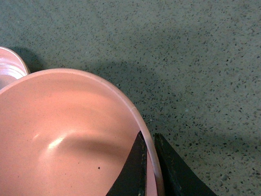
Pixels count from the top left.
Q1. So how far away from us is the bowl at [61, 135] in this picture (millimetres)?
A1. 139

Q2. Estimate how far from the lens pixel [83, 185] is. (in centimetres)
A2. 13.0

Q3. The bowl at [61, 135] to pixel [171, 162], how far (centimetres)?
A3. 10.3

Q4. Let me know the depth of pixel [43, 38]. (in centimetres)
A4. 23.7

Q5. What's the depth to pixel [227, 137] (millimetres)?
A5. 134

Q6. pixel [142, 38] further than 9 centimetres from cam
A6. Yes.

